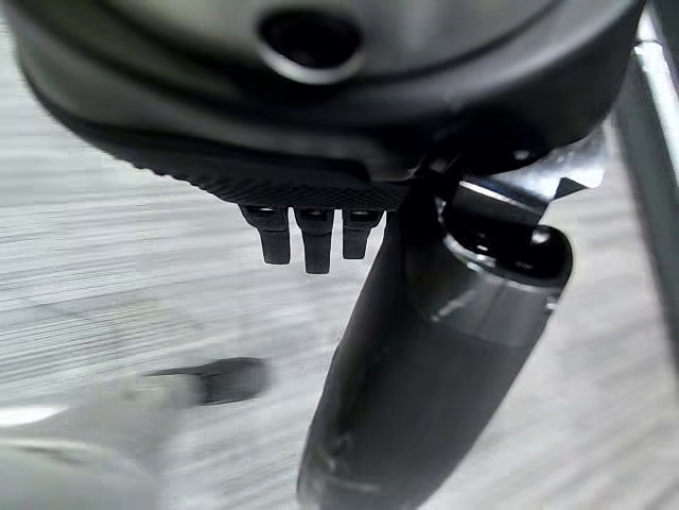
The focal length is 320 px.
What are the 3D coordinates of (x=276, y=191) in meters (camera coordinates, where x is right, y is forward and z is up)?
(-0.020, 0.083, 0.019)

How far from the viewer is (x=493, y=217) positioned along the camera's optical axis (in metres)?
0.074

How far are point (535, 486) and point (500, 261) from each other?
0.896 metres

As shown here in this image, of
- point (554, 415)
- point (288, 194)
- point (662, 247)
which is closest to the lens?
point (288, 194)

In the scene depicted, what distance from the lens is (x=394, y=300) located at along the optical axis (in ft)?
0.290

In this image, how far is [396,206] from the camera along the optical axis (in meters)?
0.089

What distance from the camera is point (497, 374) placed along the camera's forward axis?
80 mm

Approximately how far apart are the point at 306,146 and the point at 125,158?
1.47 inches

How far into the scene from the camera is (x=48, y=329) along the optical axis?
460 mm

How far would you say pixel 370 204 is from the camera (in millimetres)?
89

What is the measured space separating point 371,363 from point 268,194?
5.8 cm

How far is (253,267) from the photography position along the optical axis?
55.8 centimetres

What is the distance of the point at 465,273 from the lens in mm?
73

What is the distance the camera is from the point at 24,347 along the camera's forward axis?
1.468 ft

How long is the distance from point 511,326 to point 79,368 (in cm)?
59.9

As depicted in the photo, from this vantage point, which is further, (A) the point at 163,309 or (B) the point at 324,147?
(A) the point at 163,309

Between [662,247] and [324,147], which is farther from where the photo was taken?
[662,247]

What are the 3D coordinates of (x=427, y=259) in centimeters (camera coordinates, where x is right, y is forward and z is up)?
(1.8, 7.8, 0.2)

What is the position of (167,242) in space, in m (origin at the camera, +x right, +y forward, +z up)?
(-0.301, 0.516, 0.038)

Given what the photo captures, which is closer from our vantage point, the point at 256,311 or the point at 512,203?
the point at 512,203

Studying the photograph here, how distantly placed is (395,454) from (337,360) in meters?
0.034

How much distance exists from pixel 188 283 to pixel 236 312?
8.9 centimetres

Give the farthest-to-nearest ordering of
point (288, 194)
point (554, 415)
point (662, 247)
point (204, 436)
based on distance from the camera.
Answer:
point (662, 247), point (554, 415), point (204, 436), point (288, 194)
